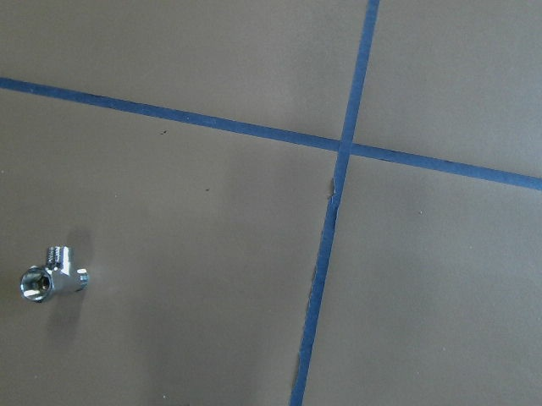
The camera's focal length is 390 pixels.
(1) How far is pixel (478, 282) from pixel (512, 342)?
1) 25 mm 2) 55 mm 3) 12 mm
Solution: 2
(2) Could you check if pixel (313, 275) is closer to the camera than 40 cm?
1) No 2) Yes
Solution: 2
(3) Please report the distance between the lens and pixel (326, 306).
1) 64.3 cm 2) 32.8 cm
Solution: 2
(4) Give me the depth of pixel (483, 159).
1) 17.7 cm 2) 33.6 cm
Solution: 2
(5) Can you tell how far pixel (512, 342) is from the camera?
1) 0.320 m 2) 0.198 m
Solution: 1
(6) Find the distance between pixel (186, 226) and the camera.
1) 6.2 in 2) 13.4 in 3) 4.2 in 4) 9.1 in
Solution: 2
